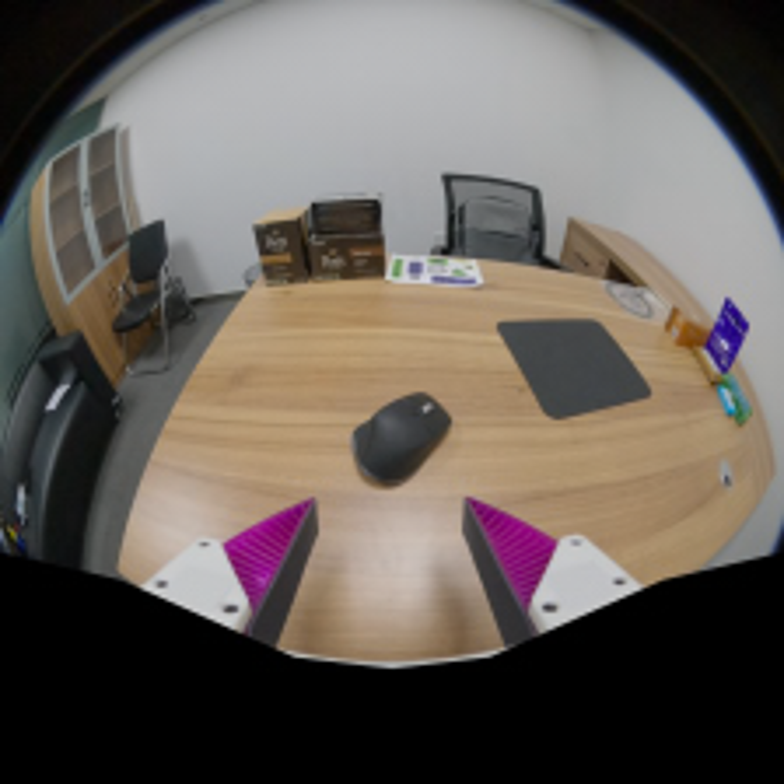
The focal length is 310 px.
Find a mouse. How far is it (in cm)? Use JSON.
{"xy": [386, 446], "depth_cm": 29.4}
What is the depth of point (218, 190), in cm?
136.9
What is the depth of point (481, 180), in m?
0.947
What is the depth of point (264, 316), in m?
0.512
